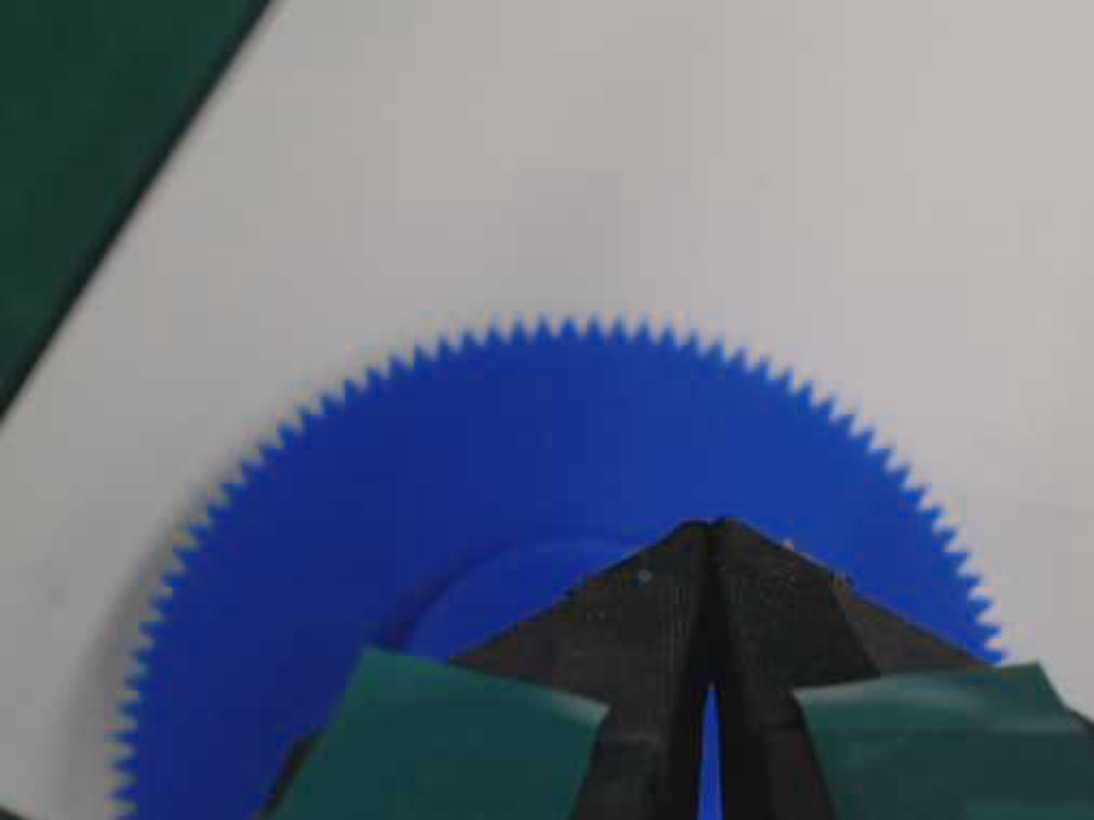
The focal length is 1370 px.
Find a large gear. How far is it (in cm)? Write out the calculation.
Pixel: (415, 516)
Endpoints: (130, 715), (871, 442)
Size in the image = sqrt((871 - 130)**2 + (715 - 442)**2) = 790 px
Real size ~ 13.7 cm
Distance from the camera = focal length * real size / size in the image = 1370 * 13.7 / 790 = 23.8 cm
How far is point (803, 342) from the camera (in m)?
0.26
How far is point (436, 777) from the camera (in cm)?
7.6
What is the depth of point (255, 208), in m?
0.26
